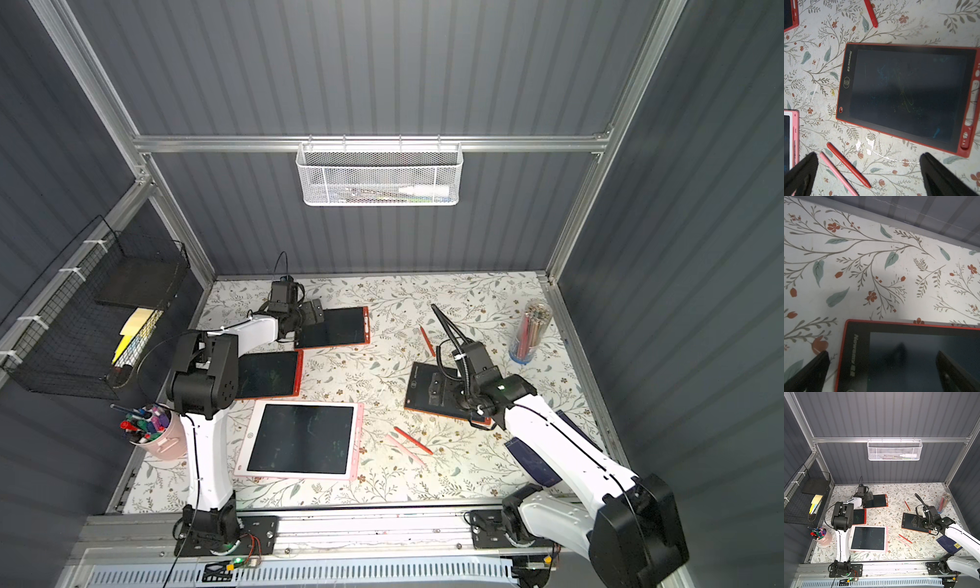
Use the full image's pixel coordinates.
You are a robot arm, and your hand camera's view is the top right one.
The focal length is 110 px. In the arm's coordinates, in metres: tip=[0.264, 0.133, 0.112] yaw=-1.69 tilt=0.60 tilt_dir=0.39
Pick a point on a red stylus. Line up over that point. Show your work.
Red stylus: at (849, 167)
Going straight down, the gripper lands at: (889, 131)
Error right in the picture ≈ -0.077 m
Error up in the picture ≈ -0.072 m
Picture right, in the arm's axes = (cos(yaw), sin(yaw)) = (cos(-1.69), sin(-1.69)) = (-0.119, -0.993)
Picture up, in the arm's axes = (-sin(yaw), cos(yaw)) = (0.993, -0.119)
Move = error right * picture right + error up * picture up = -0.077 * (-0.119, -0.993) + (-0.072) * (0.993, -0.119) = (-0.062, 0.085) m
New position = tip + move = (0.264, 0.133) + (-0.062, 0.085) = (0.202, 0.218) m
Distance to move = sqrt((-0.062)^2 + 0.085^2) = 0.105 m
Already lined up (within 0.02 m)? 0.105 >= 0.02, so no
